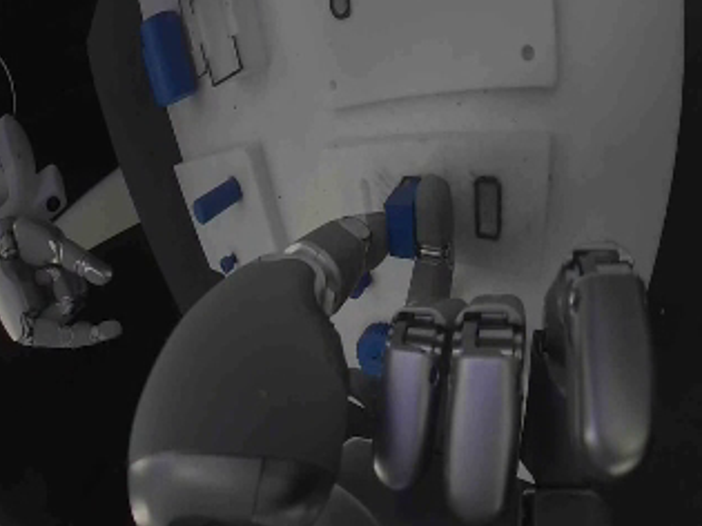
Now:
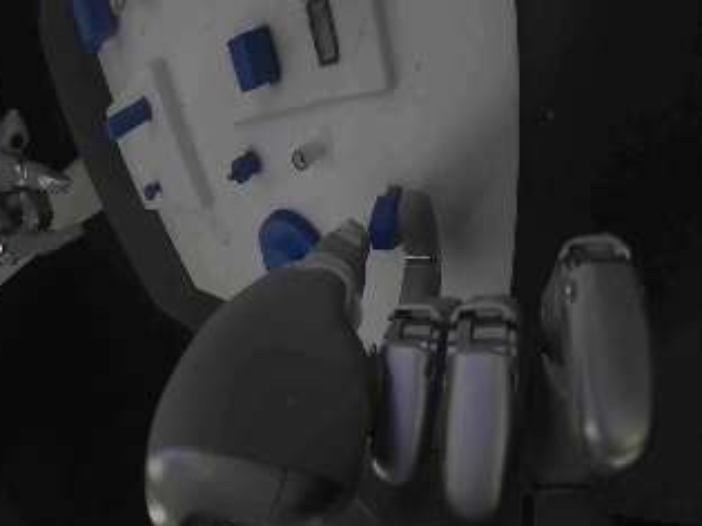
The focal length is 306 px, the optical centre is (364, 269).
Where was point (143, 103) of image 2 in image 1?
[232, 185]
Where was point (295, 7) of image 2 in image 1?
[461, 177]
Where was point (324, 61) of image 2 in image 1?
[482, 235]
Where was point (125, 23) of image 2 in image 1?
[211, 90]
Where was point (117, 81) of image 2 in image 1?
[190, 142]
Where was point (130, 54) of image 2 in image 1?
[213, 123]
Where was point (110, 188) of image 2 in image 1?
[160, 227]
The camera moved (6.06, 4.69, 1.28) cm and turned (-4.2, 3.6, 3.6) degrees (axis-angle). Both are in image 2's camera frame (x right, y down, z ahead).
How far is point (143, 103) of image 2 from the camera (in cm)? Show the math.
Match in image 1: (232, 185)
Lens distortion: too large to triangulate
Estimated depth ≈ 19.2 cm
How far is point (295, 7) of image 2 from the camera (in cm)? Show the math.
Match in image 1: (461, 177)
Lens distortion: too large to triangulate
Estimated depth ≈ 11.1 cm
